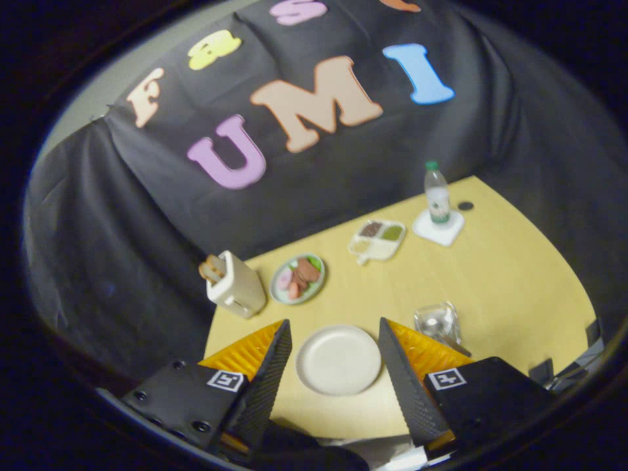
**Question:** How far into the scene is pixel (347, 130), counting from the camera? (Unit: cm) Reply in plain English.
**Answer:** The camera is separated from pixel (347, 130) by 66.0 centimeters.

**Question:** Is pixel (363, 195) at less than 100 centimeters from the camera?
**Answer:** Yes

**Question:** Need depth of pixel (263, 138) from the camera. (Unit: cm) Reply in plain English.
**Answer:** The camera is separated from pixel (263, 138) by 69.1 centimeters.

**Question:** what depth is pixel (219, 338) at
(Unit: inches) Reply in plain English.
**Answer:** From the lens, pixel (219, 338) is about 25.0 inches away.

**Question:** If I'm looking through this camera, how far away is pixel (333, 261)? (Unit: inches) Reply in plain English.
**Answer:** The distance between the lens and pixel (333, 261) is 27.9 inches.

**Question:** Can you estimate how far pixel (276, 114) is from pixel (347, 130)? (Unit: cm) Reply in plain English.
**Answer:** distance from pixel (347, 130) to pixel (276, 114) is roughly 25.8 centimeters

